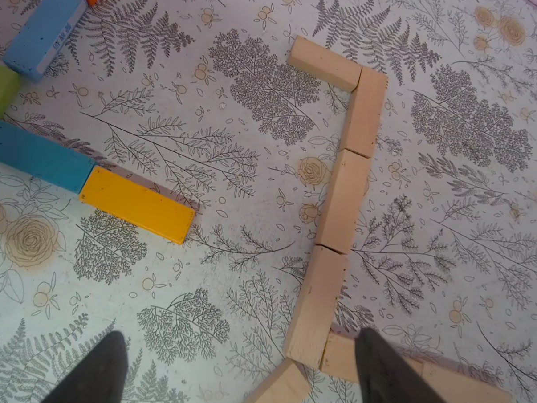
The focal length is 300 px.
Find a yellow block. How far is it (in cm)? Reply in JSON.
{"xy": [118, 197], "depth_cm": 24.7}
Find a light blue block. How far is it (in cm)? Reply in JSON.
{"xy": [32, 52], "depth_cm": 25.8}
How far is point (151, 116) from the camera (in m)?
0.28
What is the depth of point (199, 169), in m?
0.28
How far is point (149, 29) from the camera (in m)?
0.30
